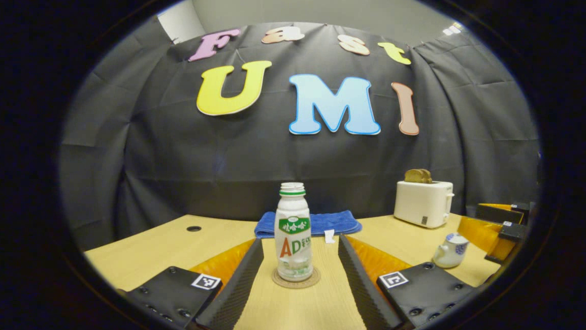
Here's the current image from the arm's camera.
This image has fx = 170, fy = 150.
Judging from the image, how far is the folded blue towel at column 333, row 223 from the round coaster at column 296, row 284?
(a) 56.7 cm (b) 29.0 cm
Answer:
(b)
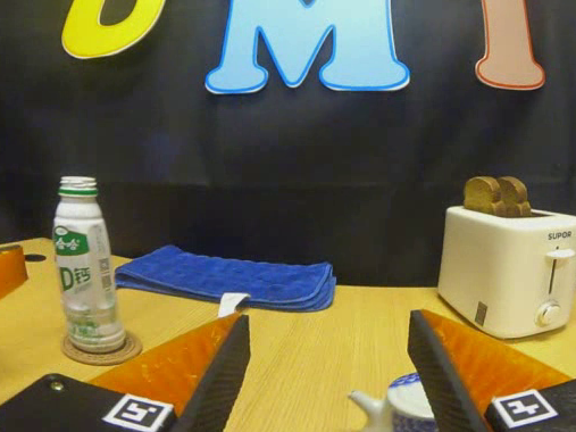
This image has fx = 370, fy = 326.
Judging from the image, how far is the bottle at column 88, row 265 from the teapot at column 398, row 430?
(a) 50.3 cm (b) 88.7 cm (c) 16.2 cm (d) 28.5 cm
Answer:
(d)
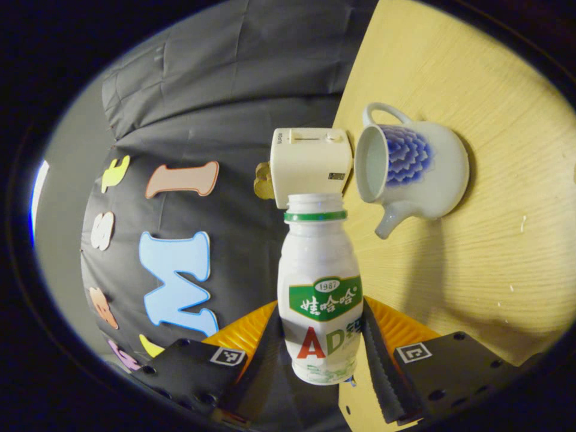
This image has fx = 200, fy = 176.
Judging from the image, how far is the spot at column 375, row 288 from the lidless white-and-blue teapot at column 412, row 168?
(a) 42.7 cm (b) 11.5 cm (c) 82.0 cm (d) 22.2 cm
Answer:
(d)
